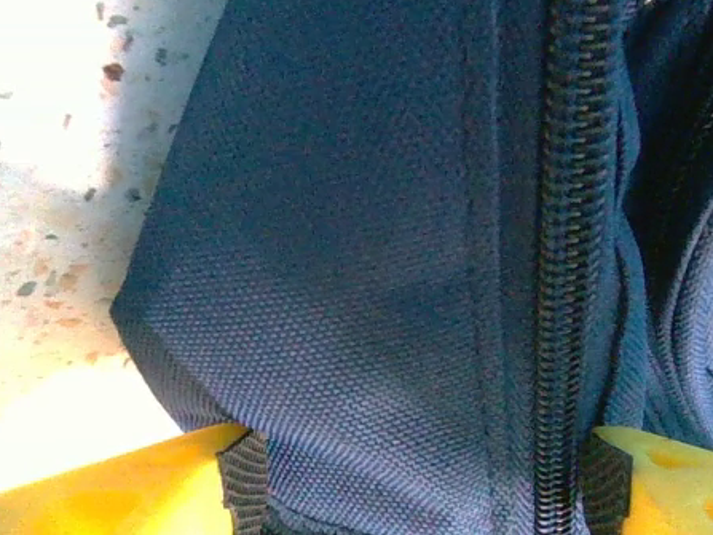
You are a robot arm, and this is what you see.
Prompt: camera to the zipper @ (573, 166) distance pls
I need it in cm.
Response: About 6.9cm from the camera.

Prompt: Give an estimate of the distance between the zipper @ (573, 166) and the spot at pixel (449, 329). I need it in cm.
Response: Approximately 2.6cm.

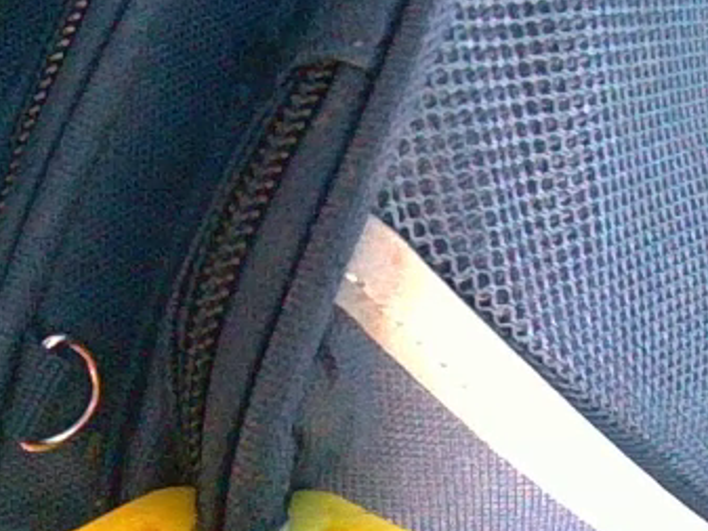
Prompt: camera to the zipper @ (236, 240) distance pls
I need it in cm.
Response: About 8.1cm from the camera.

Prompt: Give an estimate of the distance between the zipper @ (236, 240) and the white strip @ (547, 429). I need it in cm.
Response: Approximately 4.7cm.

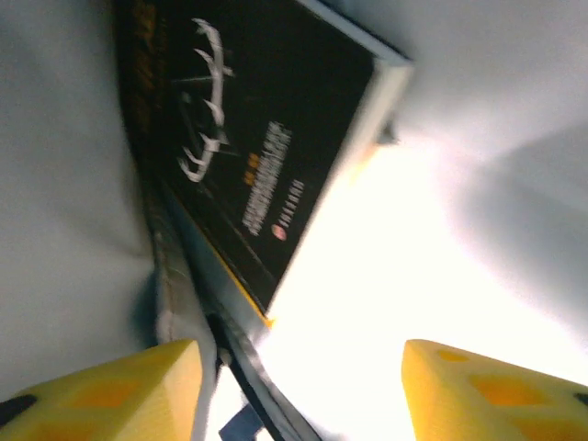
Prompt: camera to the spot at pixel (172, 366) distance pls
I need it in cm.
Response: About 7.5cm from the camera.

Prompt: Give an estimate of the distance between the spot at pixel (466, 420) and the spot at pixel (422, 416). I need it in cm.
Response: Approximately 2.3cm.

